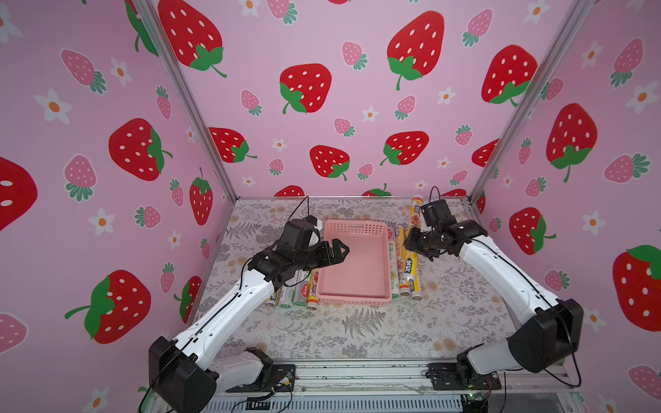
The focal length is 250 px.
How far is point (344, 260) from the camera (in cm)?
67.9
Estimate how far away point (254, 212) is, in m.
1.184
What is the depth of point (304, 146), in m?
1.063
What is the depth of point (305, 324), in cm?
86.1
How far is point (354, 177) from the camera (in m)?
1.190
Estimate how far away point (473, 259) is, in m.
0.535
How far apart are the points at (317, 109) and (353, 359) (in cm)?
87.6
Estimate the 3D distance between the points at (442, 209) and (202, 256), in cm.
91.0
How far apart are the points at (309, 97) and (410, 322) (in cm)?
87.0
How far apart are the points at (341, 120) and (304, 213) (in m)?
0.442
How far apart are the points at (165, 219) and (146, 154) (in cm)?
19.7
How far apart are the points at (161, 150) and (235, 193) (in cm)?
47.5
